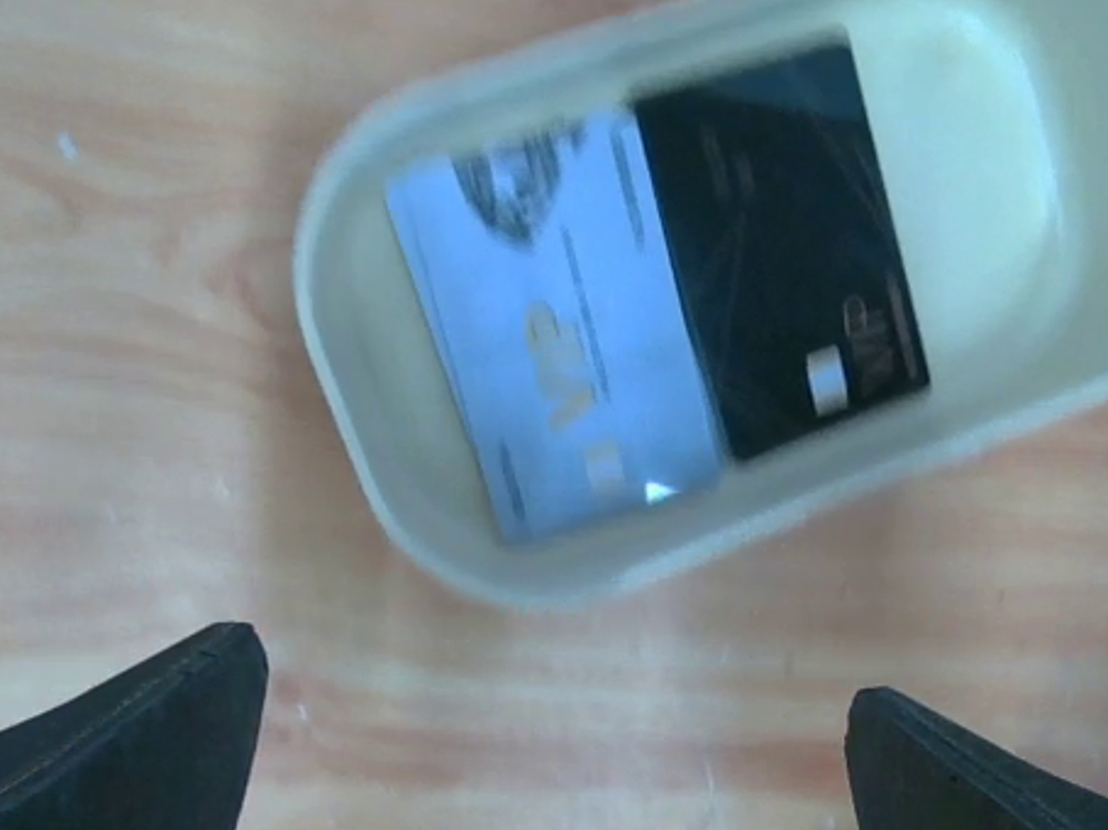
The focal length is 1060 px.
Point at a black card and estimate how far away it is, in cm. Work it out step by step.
Pixel: (782, 242)
Endpoints: (739, 68), (828, 423)
Apparent size = sqrt((828 - 739)**2 + (423 - 68)**2) = 366 px
Physical size ~ 8.4 cm
Distance from the camera = focal length * physical size / apparent size = 1060 * 8.4 / 366 = 24.3 cm
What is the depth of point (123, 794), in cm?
11.8
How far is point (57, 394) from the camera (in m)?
0.23
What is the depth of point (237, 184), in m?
0.23
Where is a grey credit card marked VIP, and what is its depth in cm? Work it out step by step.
Pixel: (530, 225)
Endpoints: (506, 145), (618, 511)
Apparent size = sqrt((618 - 506)**2 + (511 - 145)**2) = 383 px
Physical size ~ 8.6 cm
Distance from the camera = focal length * physical size / apparent size = 1060 * 8.6 / 383 = 23.8 cm
